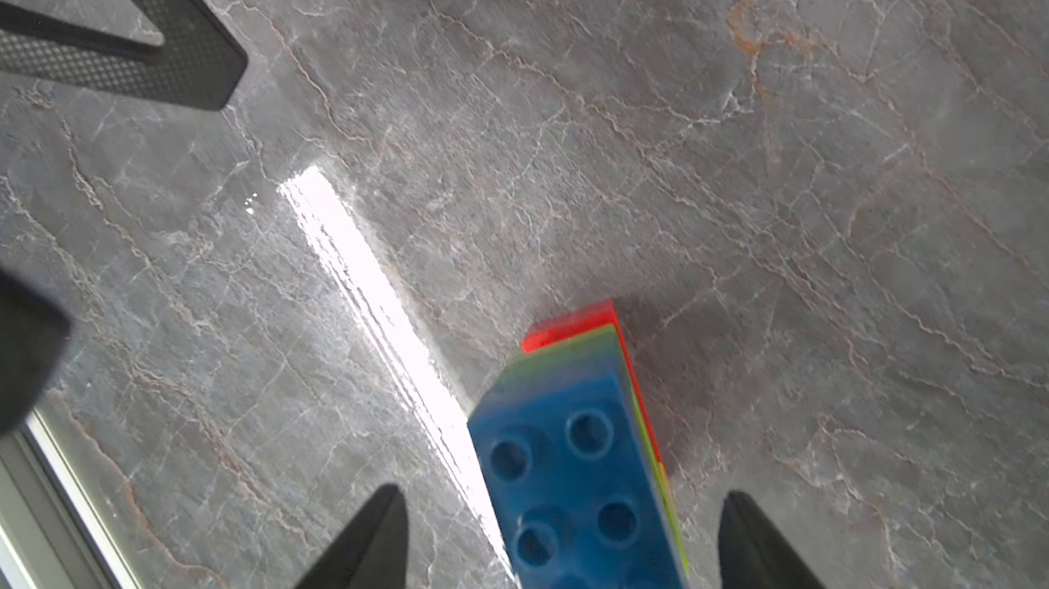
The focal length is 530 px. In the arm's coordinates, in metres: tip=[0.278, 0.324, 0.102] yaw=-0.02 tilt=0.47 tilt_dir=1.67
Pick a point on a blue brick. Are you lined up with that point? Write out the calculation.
Blue brick: at (593, 544)
Spot straight below the gripper: (558, 510)
Offset right in the image ≈ 0.007 m
Offset up in the image ≈ -0.007 m
Image right, in the arm's axes = (cos(yaw), sin(yaw)) = (cos(-0.02), sin(-0.02)) = (1.000, -0.020)
Image up, in the arm's axes = (-sin(yaw), cos(yaw)) = (0.020, 1.000)
Move = offset right · image right + offset up · image up = 0.007 · (1.000, -0.020) + (-0.007) · (0.020, 1.000) = (0.007, -0.007) m
New position = tip + move = (0.278, 0.324) + (0.007, -0.007) = (0.285, 0.317) m
Length of the move = √(0.007² + (-0.007)²) = 0.010 m
Lined up (within 0.02 m)? 0.010 < 0.02, so yes
